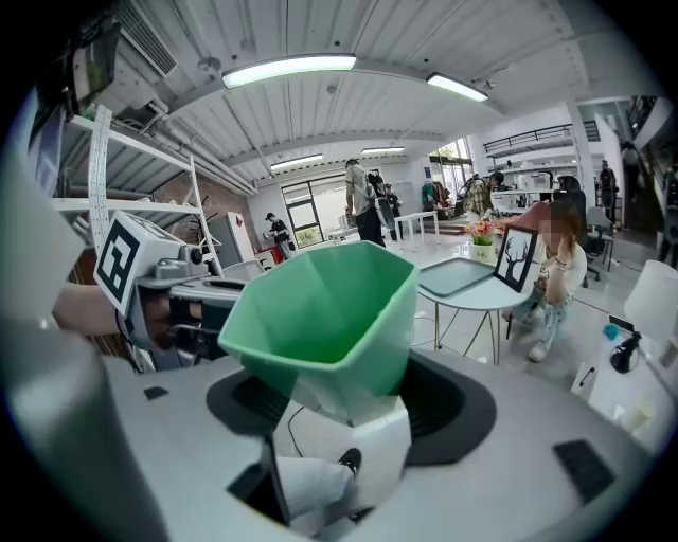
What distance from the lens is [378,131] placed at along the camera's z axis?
2933 mm

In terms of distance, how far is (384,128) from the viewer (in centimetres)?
283.6

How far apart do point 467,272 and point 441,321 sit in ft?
2.83

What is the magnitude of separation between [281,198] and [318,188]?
117.4cm

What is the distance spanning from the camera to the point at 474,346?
0.88 meters

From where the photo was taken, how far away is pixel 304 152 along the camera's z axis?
322.3 cm

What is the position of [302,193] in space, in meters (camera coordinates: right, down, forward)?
(-1.261, -2.324, 4.564)

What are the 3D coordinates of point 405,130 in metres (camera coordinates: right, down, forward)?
(1.456, -3.272, 2.951)

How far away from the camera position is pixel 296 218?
15.654 feet

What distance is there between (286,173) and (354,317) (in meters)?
5.33

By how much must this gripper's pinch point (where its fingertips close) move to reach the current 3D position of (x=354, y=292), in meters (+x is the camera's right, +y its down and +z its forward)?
(0.014, -0.036, 0.003)

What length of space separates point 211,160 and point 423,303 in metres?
3.51

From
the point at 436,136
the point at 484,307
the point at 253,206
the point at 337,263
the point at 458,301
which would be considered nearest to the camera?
the point at 337,263

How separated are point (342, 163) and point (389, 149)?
61.85 inches

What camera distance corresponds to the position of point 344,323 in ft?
0.38

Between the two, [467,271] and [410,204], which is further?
[410,204]

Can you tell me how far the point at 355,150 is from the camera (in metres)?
3.66

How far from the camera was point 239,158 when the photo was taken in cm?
252.1

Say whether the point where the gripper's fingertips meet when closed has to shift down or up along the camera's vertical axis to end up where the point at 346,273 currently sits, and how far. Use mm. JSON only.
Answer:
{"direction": "up", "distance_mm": 50}

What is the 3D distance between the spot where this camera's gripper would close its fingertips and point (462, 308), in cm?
46.4

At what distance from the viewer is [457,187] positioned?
4.68m

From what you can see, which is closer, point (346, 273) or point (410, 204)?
point (346, 273)

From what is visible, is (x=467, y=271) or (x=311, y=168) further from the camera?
(x=311, y=168)

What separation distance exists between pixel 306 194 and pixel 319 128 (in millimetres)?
2222

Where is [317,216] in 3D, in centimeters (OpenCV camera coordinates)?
(-80.3, -160.2, 472.2)

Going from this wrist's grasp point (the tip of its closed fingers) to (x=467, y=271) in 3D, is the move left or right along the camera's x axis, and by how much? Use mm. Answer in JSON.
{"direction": "right", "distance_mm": 526}

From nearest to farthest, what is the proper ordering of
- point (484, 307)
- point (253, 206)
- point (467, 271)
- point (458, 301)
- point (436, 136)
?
point (484, 307) → point (458, 301) → point (467, 271) → point (436, 136) → point (253, 206)
